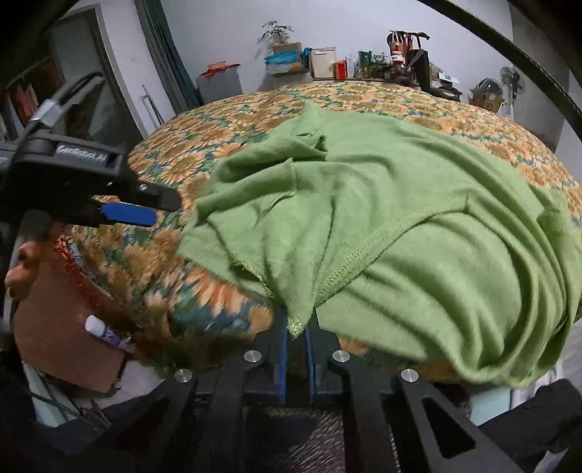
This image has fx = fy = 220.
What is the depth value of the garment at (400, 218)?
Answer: 13.5 centimetres
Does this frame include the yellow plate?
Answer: No
